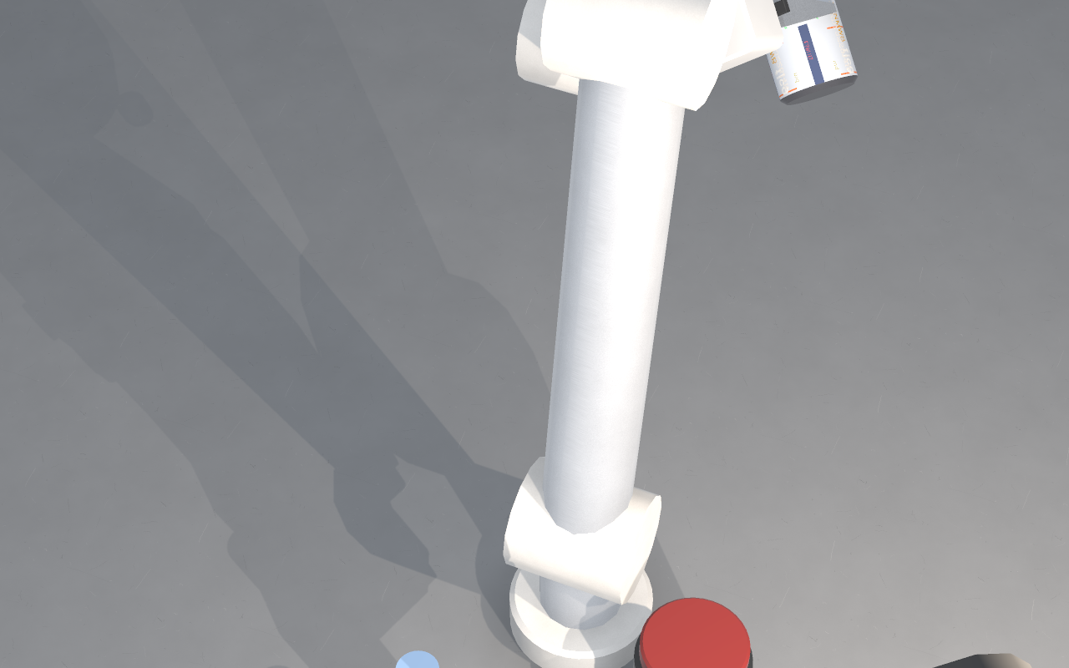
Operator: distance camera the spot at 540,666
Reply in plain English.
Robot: I'd say 1.37 meters.
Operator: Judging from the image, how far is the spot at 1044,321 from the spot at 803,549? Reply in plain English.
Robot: They're about 0.33 meters apart.
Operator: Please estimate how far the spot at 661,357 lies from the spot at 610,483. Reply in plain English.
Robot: Roughly 0.35 meters in a straight line.
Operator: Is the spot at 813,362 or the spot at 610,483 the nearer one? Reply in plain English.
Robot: The nearer one is the spot at 610,483.
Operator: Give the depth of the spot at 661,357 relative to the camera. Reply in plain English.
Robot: That's 1.58 meters.
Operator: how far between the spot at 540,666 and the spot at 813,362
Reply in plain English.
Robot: That's roughly 0.38 meters.
